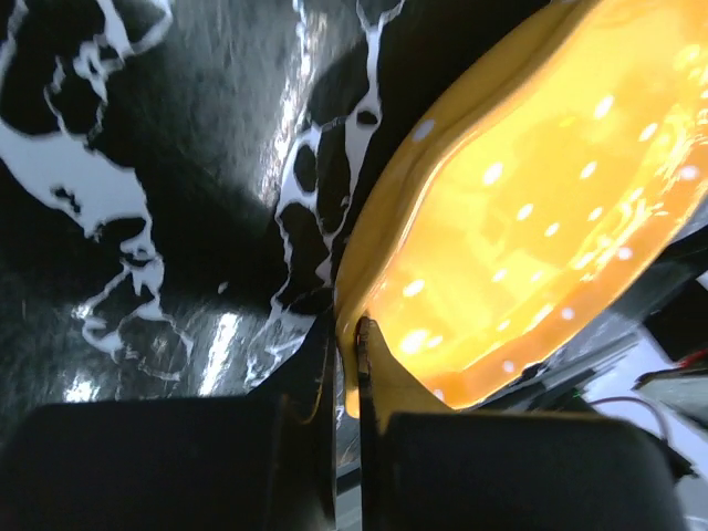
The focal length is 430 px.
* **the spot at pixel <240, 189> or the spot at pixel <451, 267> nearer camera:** The spot at pixel <240, 189>.
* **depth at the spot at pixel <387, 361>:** 98mm.
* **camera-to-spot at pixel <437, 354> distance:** 207mm.
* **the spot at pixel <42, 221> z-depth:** 78mm.
